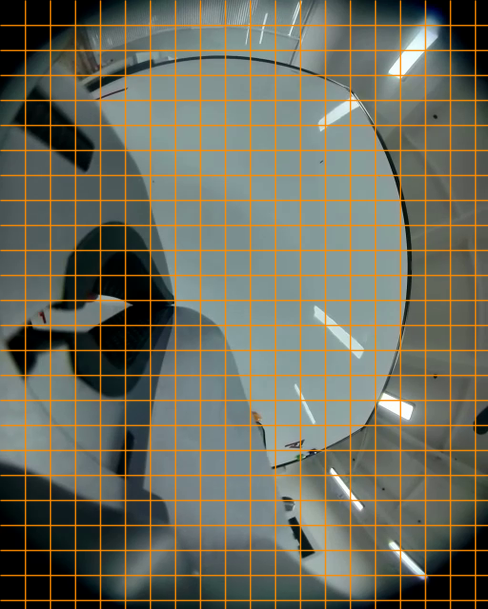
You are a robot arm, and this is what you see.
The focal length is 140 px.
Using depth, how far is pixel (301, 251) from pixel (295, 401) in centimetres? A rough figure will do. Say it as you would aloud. twenty-six centimetres
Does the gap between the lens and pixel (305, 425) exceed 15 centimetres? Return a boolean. true
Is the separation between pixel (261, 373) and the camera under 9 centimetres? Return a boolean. false
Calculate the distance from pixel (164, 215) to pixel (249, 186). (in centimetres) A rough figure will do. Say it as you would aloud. eleven centimetres
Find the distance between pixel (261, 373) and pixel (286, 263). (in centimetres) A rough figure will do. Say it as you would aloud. seventeen centimetres
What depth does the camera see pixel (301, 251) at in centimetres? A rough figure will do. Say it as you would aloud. eighteen centimetres
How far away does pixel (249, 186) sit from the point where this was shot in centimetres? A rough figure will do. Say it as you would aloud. sixteen centimetres
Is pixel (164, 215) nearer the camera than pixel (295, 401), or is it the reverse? pixel (164, 215)
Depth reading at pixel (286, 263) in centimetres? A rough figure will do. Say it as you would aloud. eighteen centimetres
